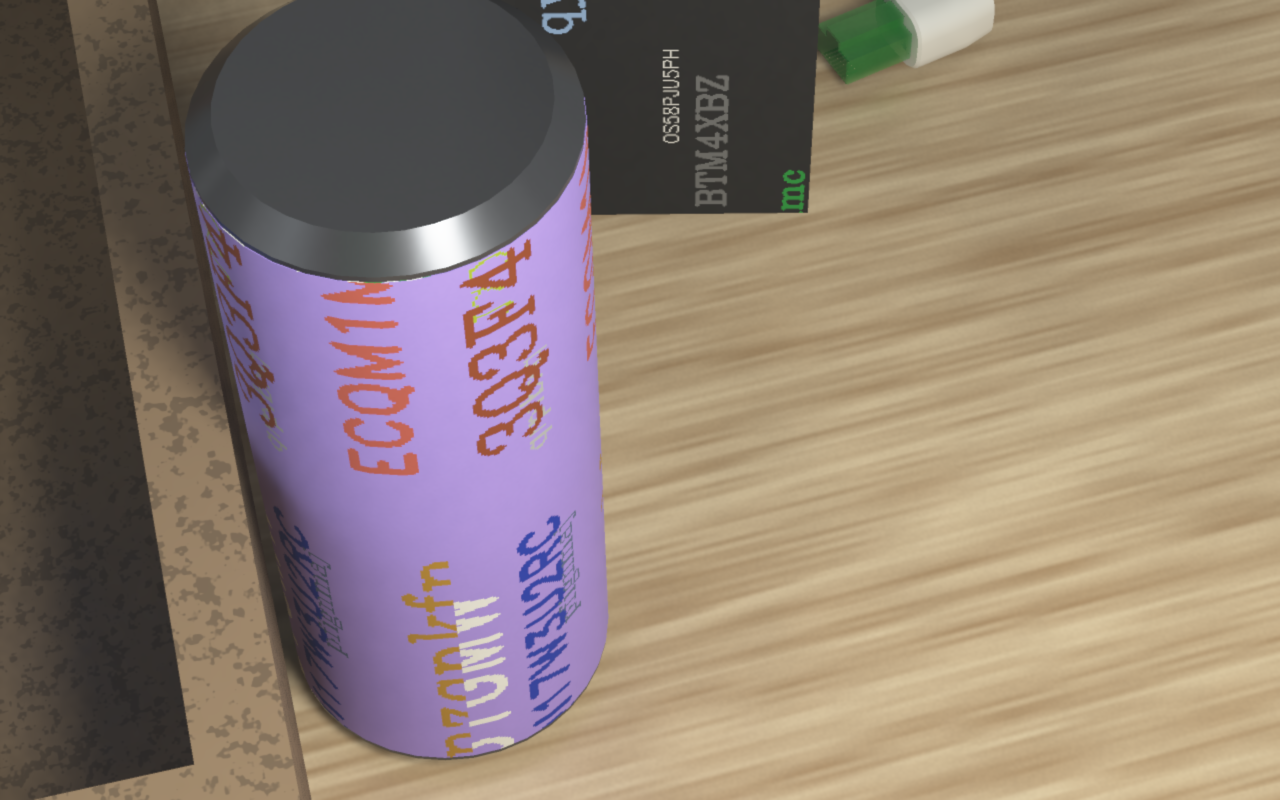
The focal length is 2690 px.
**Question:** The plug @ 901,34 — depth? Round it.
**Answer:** approx. 0.53 m

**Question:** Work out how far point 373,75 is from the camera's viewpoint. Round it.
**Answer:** approx. 0.35 m

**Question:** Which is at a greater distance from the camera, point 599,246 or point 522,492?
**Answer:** point 599,246

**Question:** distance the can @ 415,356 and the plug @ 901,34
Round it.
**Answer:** approx. 0.20 m

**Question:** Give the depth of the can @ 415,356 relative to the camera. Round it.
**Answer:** approx. 0.35 m

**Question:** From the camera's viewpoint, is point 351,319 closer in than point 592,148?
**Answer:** yep

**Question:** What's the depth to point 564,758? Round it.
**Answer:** approx. 0.45 m

